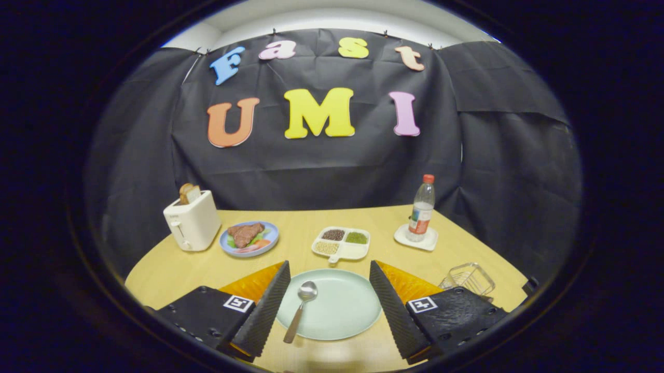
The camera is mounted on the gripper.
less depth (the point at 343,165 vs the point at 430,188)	the point at 430,188
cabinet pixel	not in frame
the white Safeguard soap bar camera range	white Safeguard soap bar not visible
